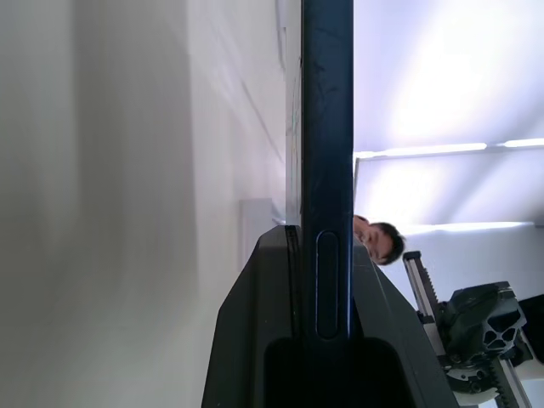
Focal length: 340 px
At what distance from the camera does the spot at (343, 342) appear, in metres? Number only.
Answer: 0.060
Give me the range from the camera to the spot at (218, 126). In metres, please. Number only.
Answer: 0.252
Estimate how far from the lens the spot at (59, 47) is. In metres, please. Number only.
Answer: 0.101
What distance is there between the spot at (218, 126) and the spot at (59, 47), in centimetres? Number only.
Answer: 15.3
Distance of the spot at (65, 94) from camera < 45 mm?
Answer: no
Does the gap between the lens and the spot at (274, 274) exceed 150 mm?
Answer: no
